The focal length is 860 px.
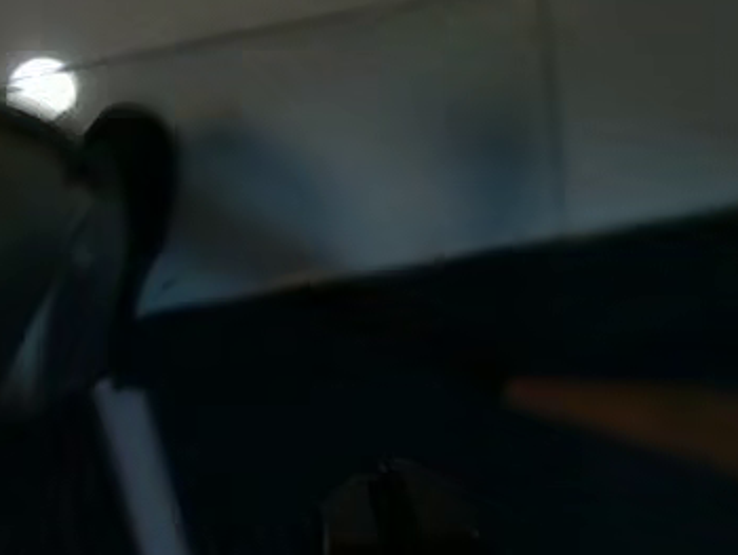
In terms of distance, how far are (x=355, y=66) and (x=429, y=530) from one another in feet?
1.764

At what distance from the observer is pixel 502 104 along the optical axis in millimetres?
621

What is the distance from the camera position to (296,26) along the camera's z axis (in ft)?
1.919

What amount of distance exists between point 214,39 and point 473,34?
0.180 m

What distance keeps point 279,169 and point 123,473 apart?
0.263 m

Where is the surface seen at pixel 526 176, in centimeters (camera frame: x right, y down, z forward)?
(11.2, -7.3, 63.4)

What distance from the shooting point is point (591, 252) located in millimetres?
650

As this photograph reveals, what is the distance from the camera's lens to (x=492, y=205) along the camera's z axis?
63.3 centimetres

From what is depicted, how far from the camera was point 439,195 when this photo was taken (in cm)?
61.9

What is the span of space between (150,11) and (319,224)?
0.596 ft

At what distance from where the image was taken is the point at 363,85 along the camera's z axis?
0.600 meters

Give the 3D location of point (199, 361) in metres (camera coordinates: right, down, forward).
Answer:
(-0.130, 0.063, 0.634)

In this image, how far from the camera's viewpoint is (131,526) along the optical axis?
25.45 inches

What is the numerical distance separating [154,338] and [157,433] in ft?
0.244

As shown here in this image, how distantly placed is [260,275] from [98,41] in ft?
0.627

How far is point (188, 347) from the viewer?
0.633 m

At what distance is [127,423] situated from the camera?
63.4cm

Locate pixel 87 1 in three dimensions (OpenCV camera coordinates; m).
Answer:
(-0.186, -0.181, 0.559)
